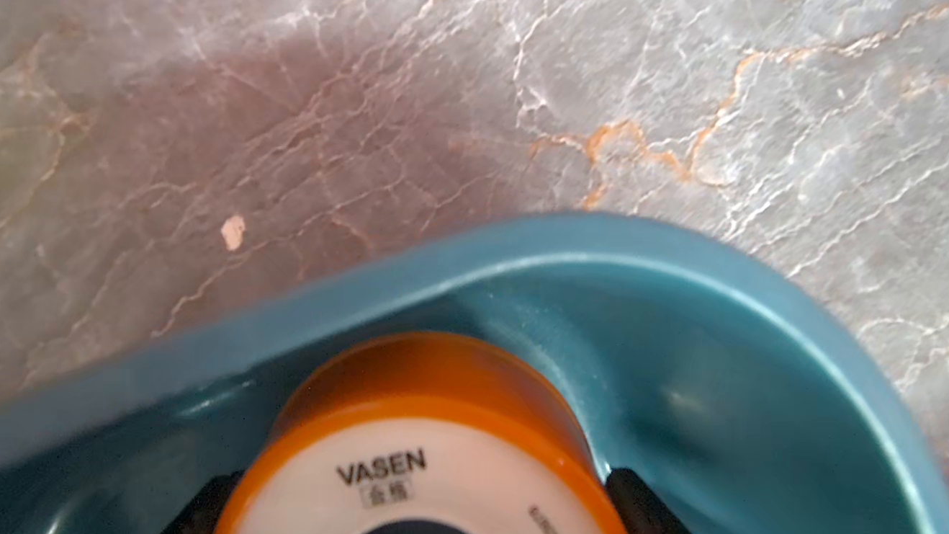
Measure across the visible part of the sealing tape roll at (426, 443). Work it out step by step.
Physical span ≈ 5.2 cm
Opposite edges: (232, 495), (608, 495)
Span in the image = 608 - 232 = 376 px
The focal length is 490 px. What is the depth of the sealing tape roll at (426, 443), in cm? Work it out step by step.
Distance = focal length × physical span / span in the image = 490 × 5.2 / 376 = 6.8 cm
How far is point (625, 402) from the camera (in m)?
0.107
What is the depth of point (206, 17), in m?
0.116
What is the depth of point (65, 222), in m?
0.109
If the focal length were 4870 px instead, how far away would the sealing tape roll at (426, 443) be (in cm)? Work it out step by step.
Distance = focal length × physical span / span in the image = 4870 × 5.2 / 376 = 67.4 cm
